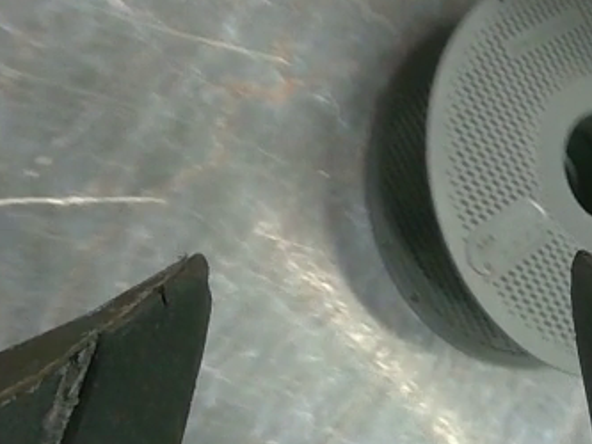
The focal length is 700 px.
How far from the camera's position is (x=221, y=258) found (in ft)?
1.050

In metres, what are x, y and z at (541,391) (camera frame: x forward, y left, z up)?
(0.365, -0.132, -0.091)

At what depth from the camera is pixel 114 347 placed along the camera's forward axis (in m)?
0.105

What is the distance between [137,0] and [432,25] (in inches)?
6.00

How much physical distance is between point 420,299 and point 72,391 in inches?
10.66

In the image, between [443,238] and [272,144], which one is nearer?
[443,238]

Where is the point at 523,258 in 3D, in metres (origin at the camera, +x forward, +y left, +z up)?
(0.292, -0.098, -0.016)

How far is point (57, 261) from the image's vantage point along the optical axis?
0.299 metres

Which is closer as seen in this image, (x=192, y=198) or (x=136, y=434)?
(x=136, y=434)

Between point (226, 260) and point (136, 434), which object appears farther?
point (226, 260)

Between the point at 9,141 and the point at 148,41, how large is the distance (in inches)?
2.83

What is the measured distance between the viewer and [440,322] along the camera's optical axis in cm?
34.9

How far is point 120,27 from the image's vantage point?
316 millimetres

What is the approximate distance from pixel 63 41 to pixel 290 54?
10.1 cm

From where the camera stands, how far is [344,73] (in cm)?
34.8

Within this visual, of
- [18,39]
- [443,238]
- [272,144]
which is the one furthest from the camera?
[272,144]

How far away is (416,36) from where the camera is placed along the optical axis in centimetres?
36.4

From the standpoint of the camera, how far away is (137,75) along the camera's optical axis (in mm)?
317

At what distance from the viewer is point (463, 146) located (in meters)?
0.288

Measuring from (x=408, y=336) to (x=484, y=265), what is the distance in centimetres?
7.4

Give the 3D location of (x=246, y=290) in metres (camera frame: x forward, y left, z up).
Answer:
(0.322, 0.021, -0.030)

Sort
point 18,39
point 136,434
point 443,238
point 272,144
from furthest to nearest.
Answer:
point 272,144
point 18,39
point 443,238
point 136,434

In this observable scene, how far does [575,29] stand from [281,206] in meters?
0.164
